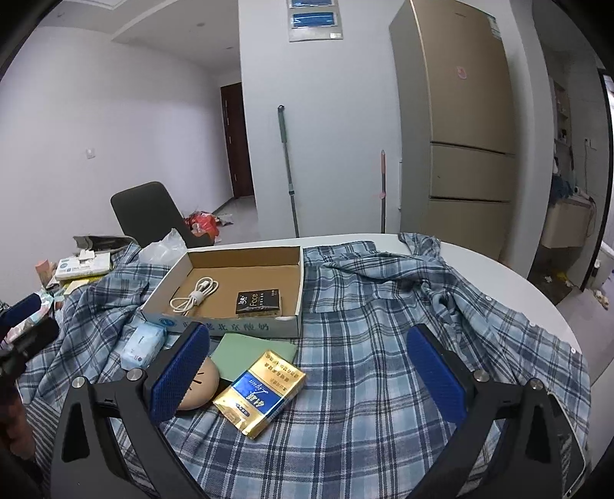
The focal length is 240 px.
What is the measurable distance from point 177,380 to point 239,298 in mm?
269

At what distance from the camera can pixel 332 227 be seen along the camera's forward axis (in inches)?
60.46

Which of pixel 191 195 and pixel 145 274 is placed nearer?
pixel 145 274

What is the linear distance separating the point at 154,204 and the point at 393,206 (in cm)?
137.1

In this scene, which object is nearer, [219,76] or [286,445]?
[286,445]

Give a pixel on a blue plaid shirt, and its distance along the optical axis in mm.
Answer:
[384,326], 285 mm

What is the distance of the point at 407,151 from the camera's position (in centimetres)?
115.5

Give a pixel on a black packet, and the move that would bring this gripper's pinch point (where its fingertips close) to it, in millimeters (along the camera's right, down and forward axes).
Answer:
[258, 303], offset (-68, 30, 194)

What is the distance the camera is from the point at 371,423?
175 mm

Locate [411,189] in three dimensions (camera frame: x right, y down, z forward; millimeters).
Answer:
(591, -371, 1188)

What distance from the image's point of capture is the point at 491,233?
3.128 feet

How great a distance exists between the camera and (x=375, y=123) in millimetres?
1210

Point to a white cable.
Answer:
(196,296)

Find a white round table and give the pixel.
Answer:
[530, 296]

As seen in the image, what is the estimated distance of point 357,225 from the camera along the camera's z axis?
59.73 inches

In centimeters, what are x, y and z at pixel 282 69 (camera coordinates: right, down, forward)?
(-14.2, -112.6, 109.1)

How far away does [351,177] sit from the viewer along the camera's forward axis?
1.381 meters

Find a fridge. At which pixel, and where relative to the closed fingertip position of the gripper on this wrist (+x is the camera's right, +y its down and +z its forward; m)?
(461, 127), offset (0.675, -0.598, 0.617)

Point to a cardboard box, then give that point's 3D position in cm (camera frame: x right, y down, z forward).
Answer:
[226,284], at (-14.1, 5.1, 40.5)

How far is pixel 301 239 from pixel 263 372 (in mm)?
395

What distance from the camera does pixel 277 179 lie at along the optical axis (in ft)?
4.665

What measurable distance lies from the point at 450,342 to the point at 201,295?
0.368 meters
